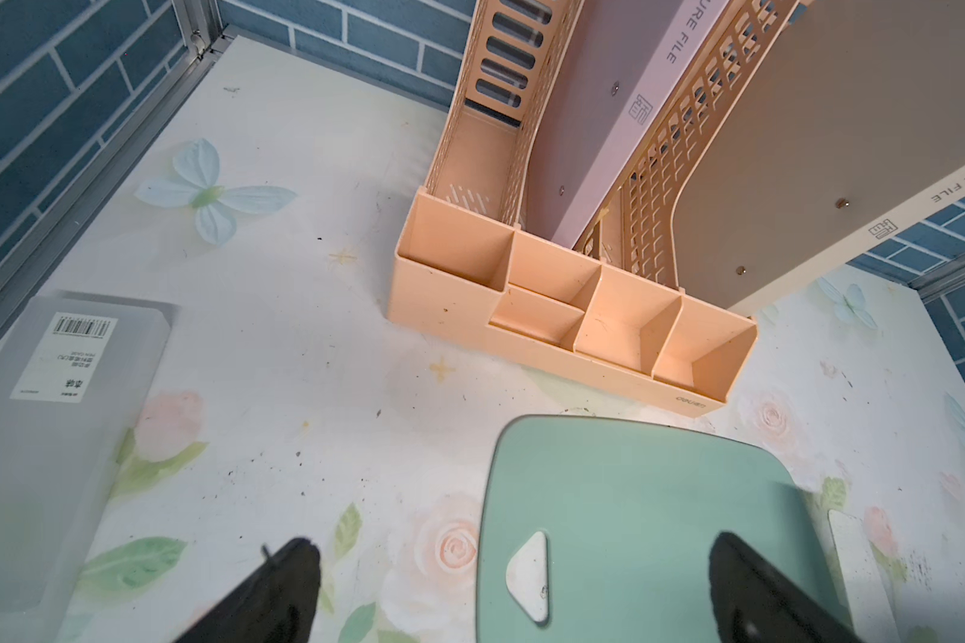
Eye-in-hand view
How far does the arm still need to advance before the fingertips are even with the pale green board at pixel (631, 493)? In metres, please. Number only. -> 0.191
depth from camera for the barcode label at pixel (85, 327)
In metres, please. Number only. -> 0.266
lateral offset of the barcode label at pixel (85, 327) from the gripper fingers? In metres, please. Number only. Use signs: + is right. -> -0.280
